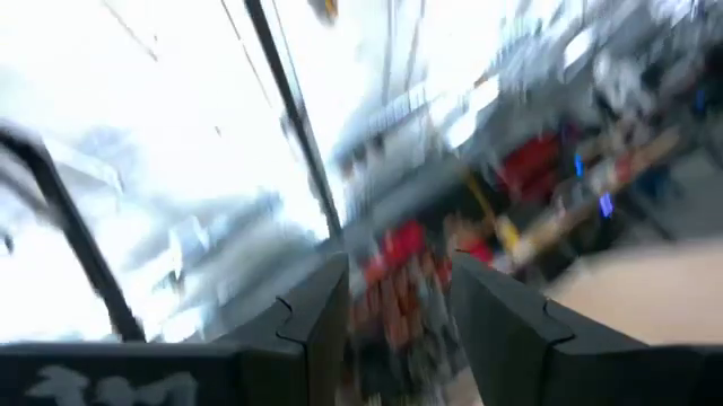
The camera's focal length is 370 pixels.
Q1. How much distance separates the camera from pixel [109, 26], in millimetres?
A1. Around 1837 millimetres

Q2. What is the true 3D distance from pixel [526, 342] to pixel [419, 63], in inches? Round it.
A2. Around 147 inches

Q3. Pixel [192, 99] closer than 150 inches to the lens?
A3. Yes

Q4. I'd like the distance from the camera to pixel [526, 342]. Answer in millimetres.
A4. Around 63 millimetres

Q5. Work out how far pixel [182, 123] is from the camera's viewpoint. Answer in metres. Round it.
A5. Around 2.63 metres

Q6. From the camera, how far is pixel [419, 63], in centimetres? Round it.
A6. Around 350 centimetres

